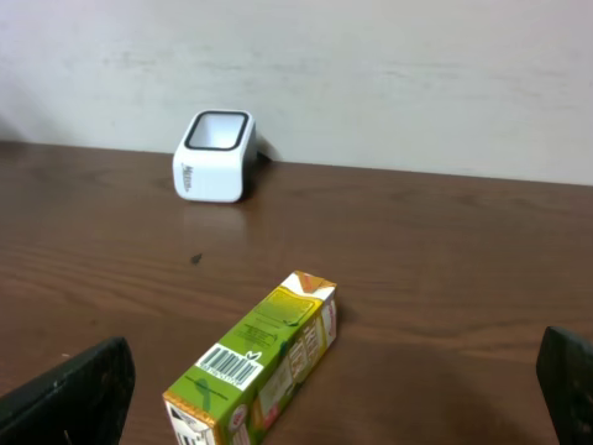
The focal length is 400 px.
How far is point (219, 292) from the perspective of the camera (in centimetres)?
37.3

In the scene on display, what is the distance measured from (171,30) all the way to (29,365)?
17.85 inches

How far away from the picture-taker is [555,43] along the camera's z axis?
453mm

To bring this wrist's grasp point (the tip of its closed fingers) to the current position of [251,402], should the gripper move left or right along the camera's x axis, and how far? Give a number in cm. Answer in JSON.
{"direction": "left", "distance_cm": 3.2}

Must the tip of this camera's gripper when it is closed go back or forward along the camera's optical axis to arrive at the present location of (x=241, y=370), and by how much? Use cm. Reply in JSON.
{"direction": "forward", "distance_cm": 13.4}

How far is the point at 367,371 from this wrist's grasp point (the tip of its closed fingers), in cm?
21.4

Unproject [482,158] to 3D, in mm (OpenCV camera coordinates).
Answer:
(262, -90, 544)

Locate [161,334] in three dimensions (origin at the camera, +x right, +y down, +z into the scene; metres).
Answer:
(-0.108, 0.090, 0.331)

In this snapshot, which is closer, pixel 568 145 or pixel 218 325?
pixel 218 325

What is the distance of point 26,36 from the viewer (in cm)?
62.9

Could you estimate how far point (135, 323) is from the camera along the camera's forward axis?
1.126 ft

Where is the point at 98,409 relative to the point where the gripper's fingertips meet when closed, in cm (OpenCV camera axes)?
(-4.8, 0.4, -1.0)

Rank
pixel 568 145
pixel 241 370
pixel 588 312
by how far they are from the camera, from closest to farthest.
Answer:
pixel 241 370 → pixel 588 312 → pixel 568 145

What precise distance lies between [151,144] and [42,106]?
0.624ft

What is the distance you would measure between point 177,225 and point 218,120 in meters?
0.159

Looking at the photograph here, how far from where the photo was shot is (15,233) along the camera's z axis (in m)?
0.471

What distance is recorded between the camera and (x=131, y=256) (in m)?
0.426

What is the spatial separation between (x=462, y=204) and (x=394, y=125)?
147 millimetres

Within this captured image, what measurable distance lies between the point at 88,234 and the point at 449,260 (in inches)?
15.47

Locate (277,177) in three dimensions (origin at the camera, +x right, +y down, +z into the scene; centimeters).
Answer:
(-2.6, -6.4, 57.8)

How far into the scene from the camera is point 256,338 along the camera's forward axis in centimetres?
24.9

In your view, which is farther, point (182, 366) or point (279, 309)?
point (182, 366)

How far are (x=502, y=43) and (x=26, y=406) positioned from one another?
55.6 centimetres

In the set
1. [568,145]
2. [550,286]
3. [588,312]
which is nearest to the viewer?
[588,312]

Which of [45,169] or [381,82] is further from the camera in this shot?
[45,169]

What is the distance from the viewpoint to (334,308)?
292 millimetres

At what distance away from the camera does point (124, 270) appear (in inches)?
15.96
